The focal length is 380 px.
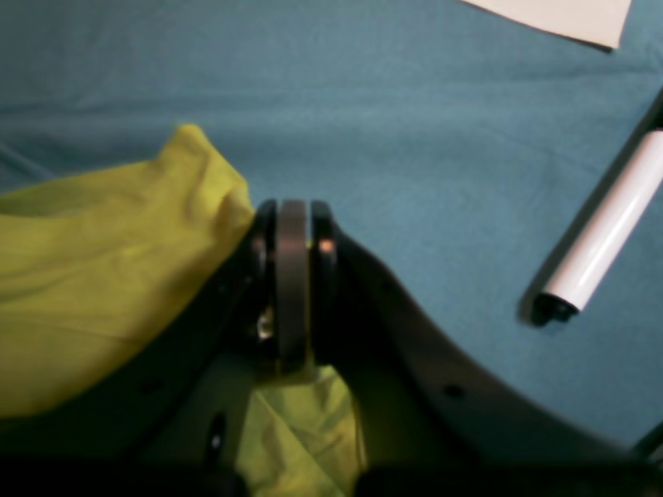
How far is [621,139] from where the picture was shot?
0.205m

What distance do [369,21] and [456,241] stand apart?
0.132 metres

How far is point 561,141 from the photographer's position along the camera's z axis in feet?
0.672

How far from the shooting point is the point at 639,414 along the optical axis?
187 mm

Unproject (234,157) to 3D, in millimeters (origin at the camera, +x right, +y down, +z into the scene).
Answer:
(-53, -49, 200)

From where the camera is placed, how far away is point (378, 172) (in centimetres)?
20.1

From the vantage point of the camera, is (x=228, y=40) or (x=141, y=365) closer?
(x=141, y=365)

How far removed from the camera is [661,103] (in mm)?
207

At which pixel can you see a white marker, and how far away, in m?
[613,208], 0.189 m

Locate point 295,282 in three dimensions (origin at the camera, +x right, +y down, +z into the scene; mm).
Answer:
(-9, 8, 93)

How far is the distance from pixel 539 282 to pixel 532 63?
11.7 cm

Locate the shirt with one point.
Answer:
[33,290]

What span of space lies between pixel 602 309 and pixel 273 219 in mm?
178

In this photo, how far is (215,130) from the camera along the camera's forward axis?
20.2 centimetres

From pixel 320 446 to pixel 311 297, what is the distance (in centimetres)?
11.1

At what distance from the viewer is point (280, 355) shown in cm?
9.7

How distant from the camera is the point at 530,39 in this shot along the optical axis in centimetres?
21.2
